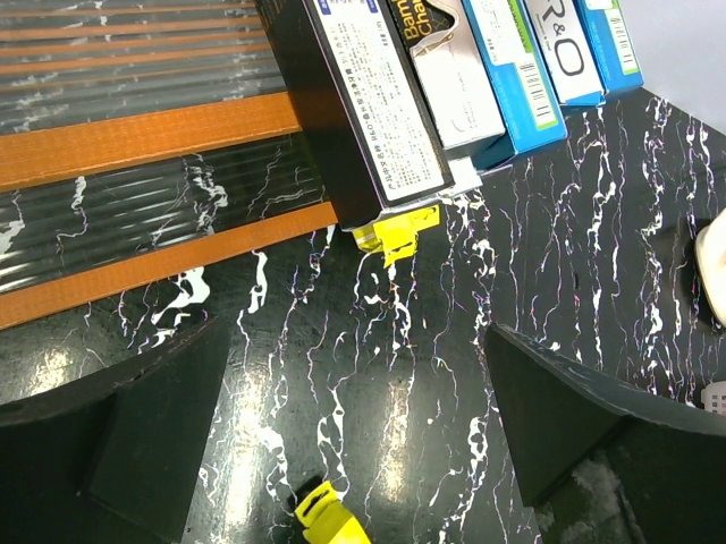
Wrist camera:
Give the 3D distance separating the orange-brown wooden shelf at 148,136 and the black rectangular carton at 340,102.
89 millimetres
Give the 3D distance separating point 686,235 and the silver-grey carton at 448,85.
633 millimetres
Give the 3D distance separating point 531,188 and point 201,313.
403 millimetres
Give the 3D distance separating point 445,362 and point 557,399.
359 millimetres
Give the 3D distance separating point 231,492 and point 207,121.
280 millimetres
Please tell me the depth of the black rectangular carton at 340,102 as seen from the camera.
203 millimetres
